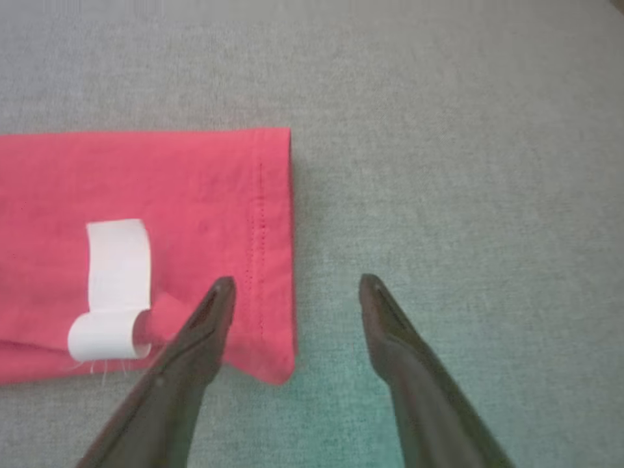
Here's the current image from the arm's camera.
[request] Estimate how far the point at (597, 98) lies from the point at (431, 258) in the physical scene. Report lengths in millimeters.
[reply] roughly 178 mm
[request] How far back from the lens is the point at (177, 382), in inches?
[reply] About 2.6 in from the camera.
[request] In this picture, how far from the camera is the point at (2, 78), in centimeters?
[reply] The depth is 17.8 cm.
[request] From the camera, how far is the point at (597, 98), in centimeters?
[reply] 22.1 cm or so.
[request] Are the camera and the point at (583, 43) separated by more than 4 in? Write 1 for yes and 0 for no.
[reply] 1
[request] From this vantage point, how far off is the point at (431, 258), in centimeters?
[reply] Estimated at 15.6 cm.
